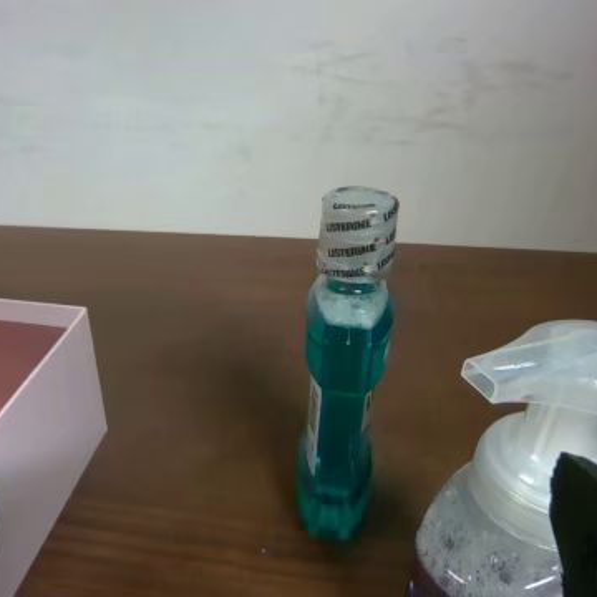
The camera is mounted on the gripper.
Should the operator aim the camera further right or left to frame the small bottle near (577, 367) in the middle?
Right
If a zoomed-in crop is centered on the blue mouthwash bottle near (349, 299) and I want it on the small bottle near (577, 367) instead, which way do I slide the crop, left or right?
Right
